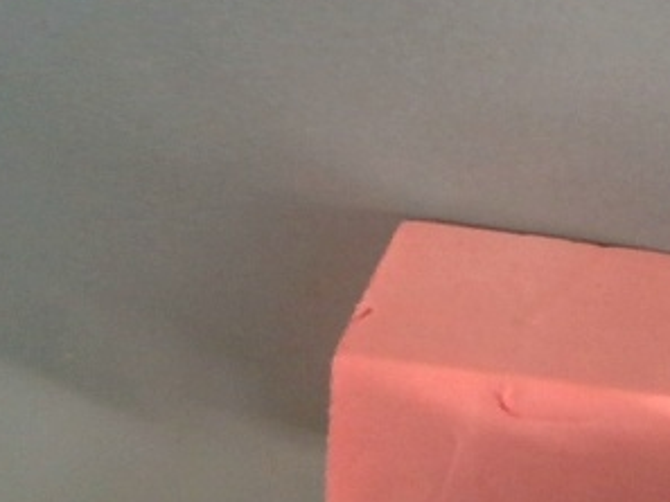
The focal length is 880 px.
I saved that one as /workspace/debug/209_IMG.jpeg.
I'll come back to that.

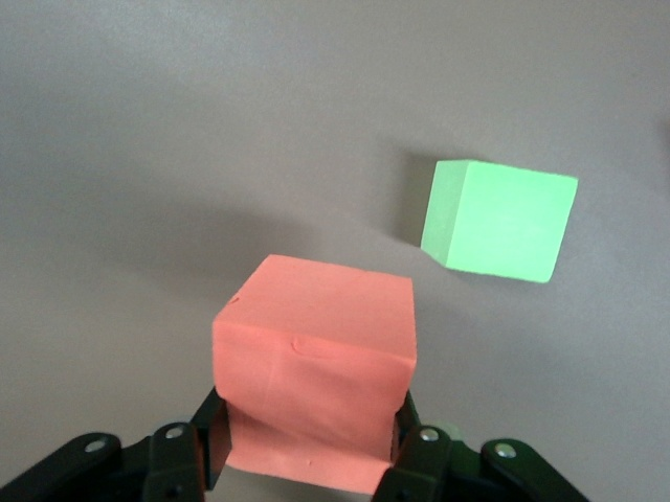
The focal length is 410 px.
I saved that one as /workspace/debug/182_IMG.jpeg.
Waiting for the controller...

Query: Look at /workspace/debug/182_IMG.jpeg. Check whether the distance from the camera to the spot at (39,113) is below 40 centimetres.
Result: Yes.
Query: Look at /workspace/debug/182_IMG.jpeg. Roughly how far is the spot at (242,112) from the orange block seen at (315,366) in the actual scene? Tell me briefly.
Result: Just about 18.8 centimetres.
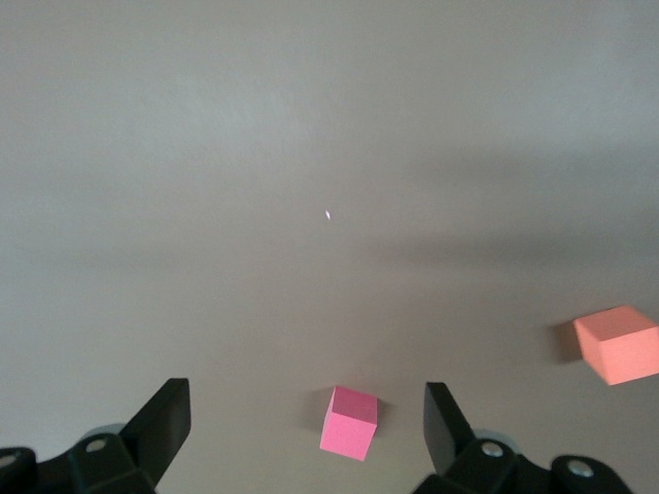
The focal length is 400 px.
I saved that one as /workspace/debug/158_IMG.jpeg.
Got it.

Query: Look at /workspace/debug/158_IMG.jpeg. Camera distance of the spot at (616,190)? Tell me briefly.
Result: About 45.1 centimetres from the camera.
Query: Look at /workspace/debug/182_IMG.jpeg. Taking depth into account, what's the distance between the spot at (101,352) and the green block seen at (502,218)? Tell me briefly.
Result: approx 27.7 centimetres
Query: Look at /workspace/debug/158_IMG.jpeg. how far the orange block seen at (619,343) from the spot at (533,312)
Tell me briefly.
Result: Somewhere around 9.2 centimetres.
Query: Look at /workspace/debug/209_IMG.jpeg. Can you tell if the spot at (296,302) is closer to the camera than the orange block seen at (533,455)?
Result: No.
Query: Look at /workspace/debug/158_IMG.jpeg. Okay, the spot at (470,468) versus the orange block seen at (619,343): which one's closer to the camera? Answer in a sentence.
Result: The spot at (470,468) is nearer the lens.
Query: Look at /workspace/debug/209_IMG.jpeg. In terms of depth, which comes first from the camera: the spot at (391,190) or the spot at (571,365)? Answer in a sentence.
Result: The nearer one is the spot at (571,365).
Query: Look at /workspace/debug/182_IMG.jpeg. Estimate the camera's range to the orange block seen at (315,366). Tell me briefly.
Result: Approximately 11.8 centimetres.
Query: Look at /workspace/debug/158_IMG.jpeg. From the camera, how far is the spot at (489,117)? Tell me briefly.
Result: Roughly 43.9 centimetres.
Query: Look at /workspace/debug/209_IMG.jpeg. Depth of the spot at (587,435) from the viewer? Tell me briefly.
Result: Depth: 12.8 centimetres.
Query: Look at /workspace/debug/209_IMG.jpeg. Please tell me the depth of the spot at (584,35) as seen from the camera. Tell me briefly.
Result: Roughly 15.9 centimetres.
